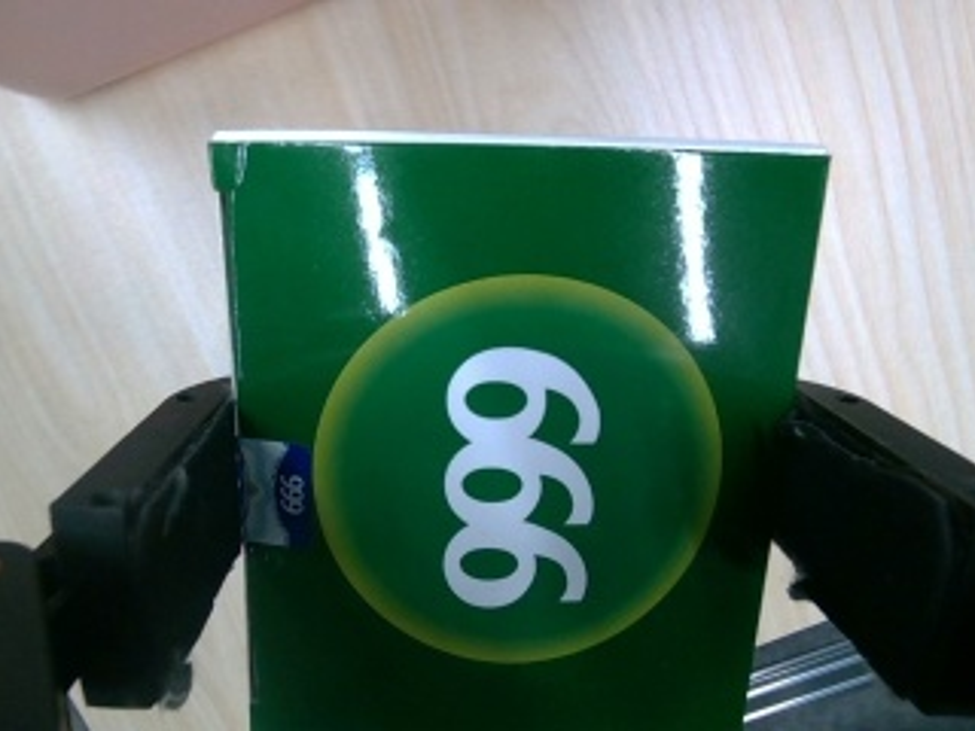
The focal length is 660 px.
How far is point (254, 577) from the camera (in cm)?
8.7
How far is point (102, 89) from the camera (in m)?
0.22
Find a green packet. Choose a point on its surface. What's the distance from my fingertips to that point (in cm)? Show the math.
Where the fingertips would meet: at (496, 403), depth ≈ 11.2 cm
Green packet: at (519, 303), depth ≈ 7.8 cm
Ahead = object depth - fingertip depth = 7.8 - 11.2 = -3.4 cm
Right of the fingertips ≈ 0.0 cm
Down from the fingertips ≈ -1.4 cm
Straight-line distance = √(ahead² + right² + down²) = √((-3.4)² + 0.0² + (-1.4)²) = 3.7 cm
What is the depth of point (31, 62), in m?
0.18
